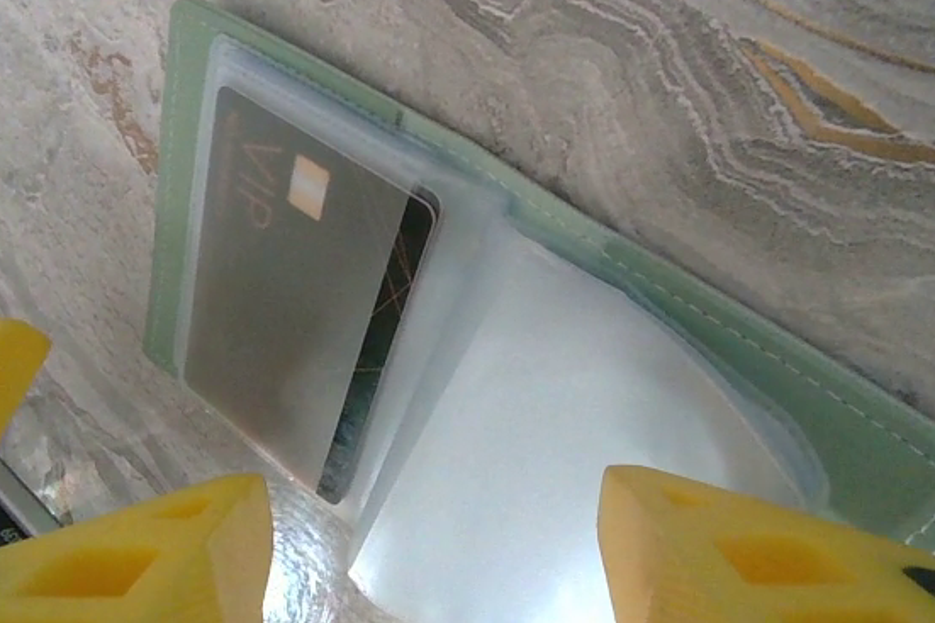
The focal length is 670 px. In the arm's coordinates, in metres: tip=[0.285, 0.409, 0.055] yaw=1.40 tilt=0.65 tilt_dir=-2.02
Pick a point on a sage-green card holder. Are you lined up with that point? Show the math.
Sage-green card holder: pixel (873, 465)
Going straight down, the gripper lands at: (531, 415)
Error right in the picture ≈ 0.049 m
Error up in the picture ≈ 0.003 m
Picture right, in the arm's axes = (cos(yaw), sin(yaw)) = (cos(1.40), sin(1.40)) = (0.170, 0.985)
Picture up, in the arm's axes = (-sin(yaw), cos(yaw)) = (-0.985, 0.170)
Move = error right · picture right + error up · picture up = 0.049 · (0.170, 0.985) + 0.003 · (-0.985, 0.170) = (0.005, 0.049) m
Target = tip + move = (0.285, 0.409) + (0.005, 0.049) = (0.290, 0.458) m
Distance to move = √(0.005² + 0.049²) = 0.049 m
Lined up (within 0.02 m)? 0.049 ≥ 0.02, so no
